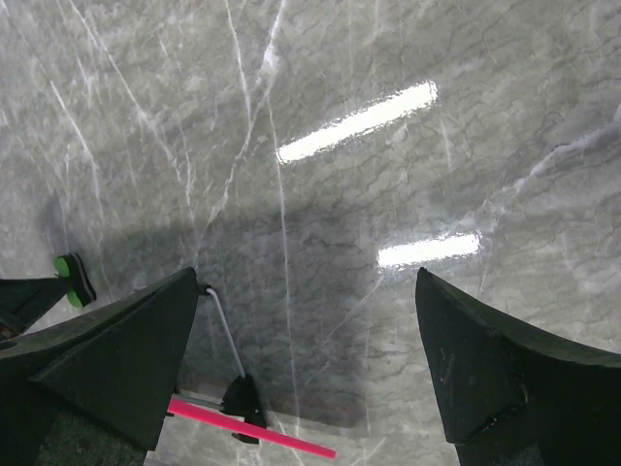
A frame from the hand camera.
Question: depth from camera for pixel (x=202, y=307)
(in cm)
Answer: 39.8

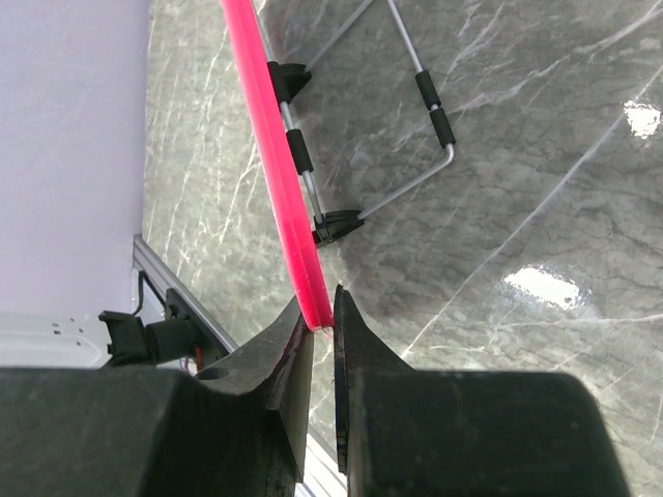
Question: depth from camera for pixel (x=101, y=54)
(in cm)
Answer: 65.0

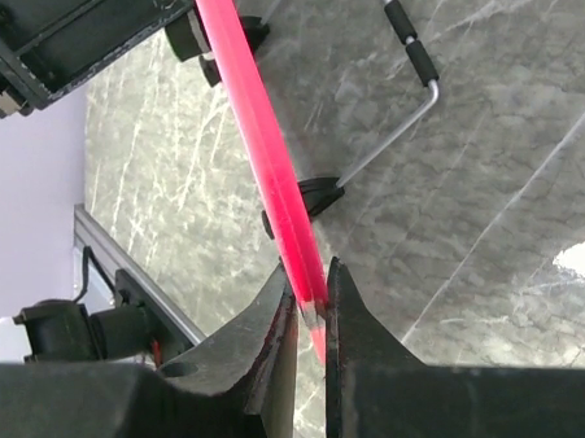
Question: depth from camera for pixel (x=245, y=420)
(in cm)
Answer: 5.4

